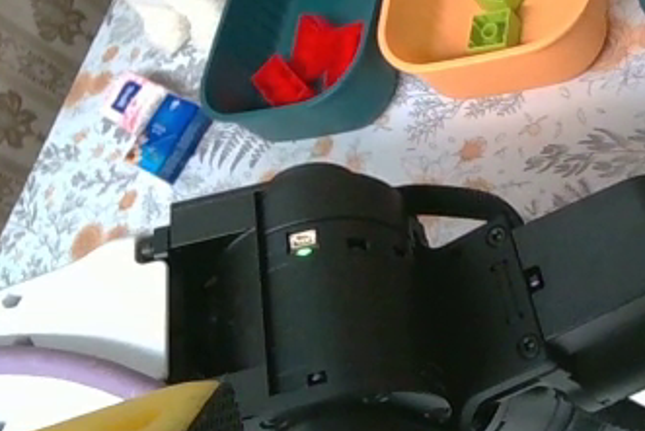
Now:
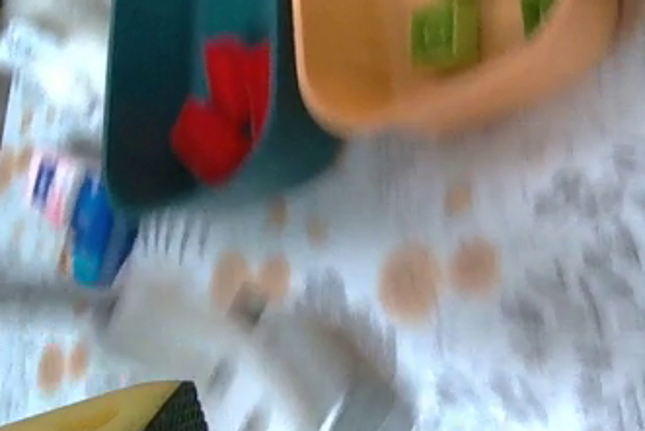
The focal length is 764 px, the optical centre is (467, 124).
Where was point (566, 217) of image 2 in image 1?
[546, 176]
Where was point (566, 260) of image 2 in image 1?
[540, 202]
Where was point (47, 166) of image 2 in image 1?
[135, 83]
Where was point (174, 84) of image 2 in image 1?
[263, 43]
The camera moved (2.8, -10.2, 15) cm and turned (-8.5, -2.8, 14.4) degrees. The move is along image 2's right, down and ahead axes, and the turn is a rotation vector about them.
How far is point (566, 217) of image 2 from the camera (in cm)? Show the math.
In image 1: (546, 176)
Lens distortion: small
With the camera's turn undone = (546, 176) rotated by (8.5, 2.8, -14.4) degrees = (580, 37)
Parallax in y = 37 − 217 = -180 px
Pixels from centre = 37 − 124 = -87 px
Depth = (focal length × move down − pixels from centre × move ahead) / parallax = (764 × (-10.2) − (-87) × 15) / (-180) = (-7792.8 − (-1305)) / (-180) = -6487.8 / (-180) = 36.0 cm
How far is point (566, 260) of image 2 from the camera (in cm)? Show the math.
In image 1: (540, 202)
Lens distortion: small
With the camera's turn undone = (540, 202) rotated by (8.5, 2.8, -14.4) degrees = (580, 64)
Parallax in y = 64 − 260 = -196 px
Pixels from centre = 64 − 124 = -60 px
Depth = (focal length × move down − pixels from centre × move ahead) / parallax = (764 × (-10.2) − (-60) × 15) / (-196) = (-7792.8 − (-900)) / (-196) = -6892.8 / (-196) = 35.2 cm
